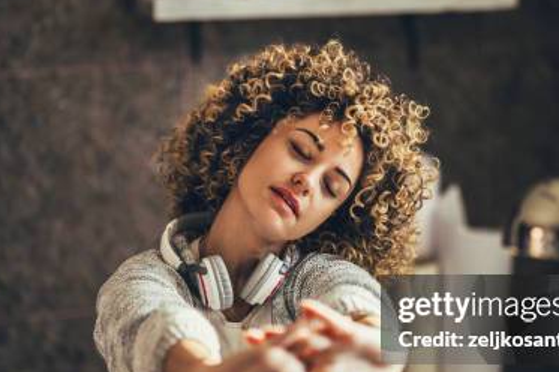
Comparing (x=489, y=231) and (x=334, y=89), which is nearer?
(x=334, y=89)

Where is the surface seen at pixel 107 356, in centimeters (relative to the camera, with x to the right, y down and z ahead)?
(-20, 20, 148)

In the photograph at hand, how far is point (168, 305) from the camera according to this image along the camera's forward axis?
1.41m

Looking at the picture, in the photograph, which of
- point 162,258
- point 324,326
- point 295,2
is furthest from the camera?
point 295,2

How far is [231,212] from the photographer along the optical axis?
1.65 meters

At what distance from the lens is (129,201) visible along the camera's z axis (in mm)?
2951

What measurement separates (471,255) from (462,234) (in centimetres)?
5

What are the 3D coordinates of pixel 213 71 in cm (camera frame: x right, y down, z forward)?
(-16, -27, 297)

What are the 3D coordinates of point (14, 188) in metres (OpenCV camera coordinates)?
(-0.61, 0.01, 2.87)

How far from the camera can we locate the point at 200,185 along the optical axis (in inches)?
69.4

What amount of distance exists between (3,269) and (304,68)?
1431mm

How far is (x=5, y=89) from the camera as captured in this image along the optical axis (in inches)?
112

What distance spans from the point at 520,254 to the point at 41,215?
1.37 meters

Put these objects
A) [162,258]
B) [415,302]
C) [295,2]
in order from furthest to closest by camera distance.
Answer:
[295,2]
[415,302]
[162,258]

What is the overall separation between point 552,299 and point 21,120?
128cm

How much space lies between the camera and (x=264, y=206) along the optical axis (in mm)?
1583

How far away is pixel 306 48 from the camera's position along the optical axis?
68.3 inches

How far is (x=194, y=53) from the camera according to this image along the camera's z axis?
2942 mm

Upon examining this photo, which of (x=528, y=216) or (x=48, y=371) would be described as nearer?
(x=528, y=216)

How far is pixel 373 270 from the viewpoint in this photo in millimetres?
1706

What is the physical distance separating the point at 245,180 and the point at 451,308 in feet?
3.76

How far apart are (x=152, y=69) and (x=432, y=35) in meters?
0.71

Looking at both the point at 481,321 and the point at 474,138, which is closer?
the point at 481,321
